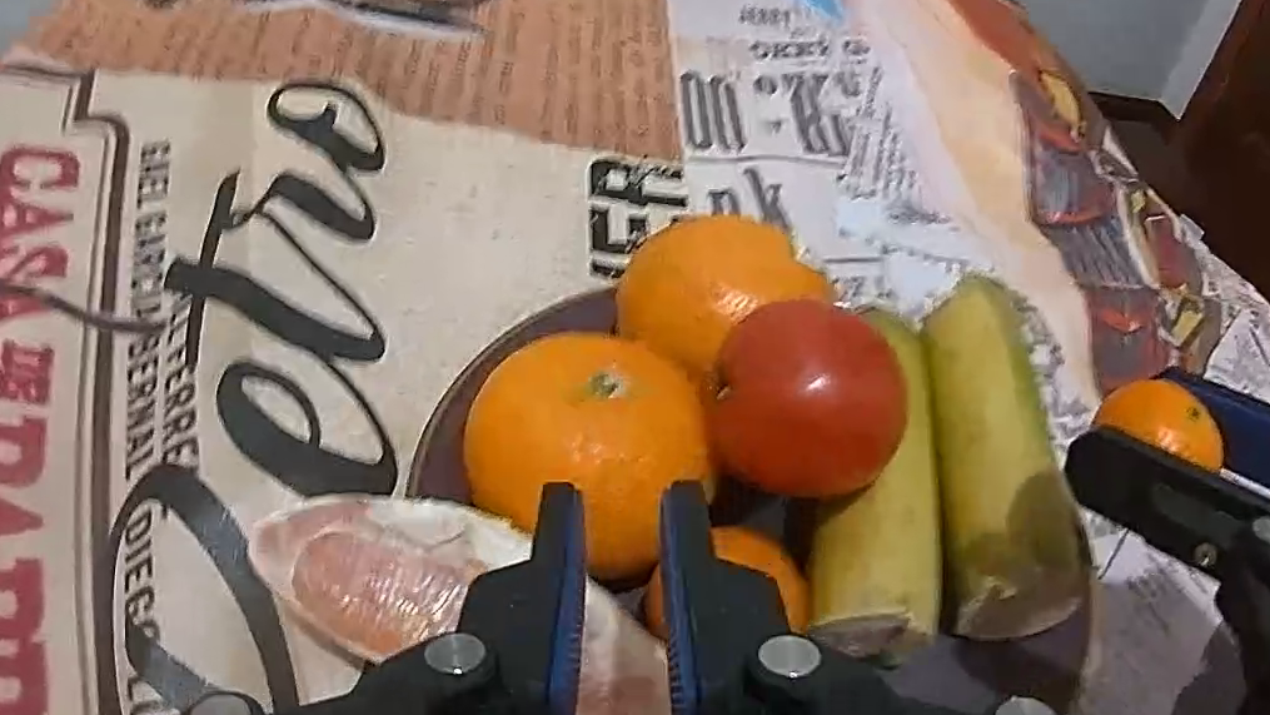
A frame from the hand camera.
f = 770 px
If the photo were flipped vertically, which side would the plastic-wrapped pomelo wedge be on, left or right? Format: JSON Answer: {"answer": "left"}
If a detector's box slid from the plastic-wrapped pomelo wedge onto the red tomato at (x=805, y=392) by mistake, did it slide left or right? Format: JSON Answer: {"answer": "right"}
